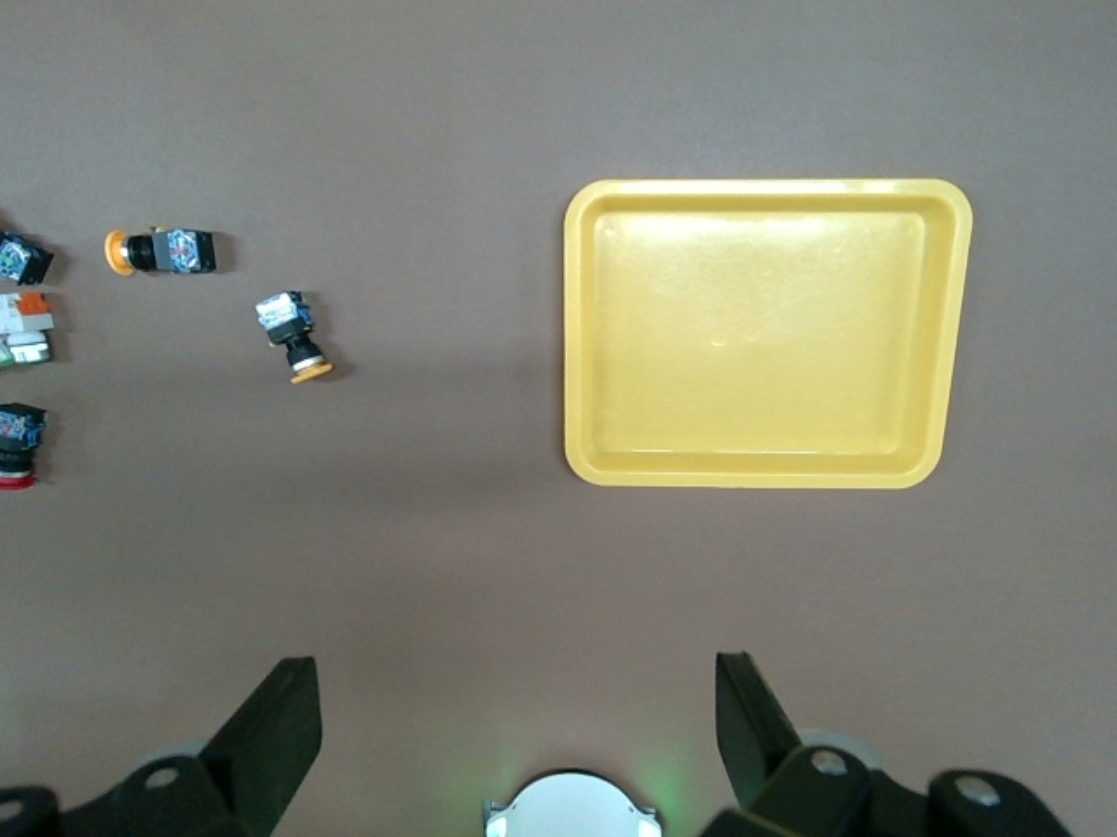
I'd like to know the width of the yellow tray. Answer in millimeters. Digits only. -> 332
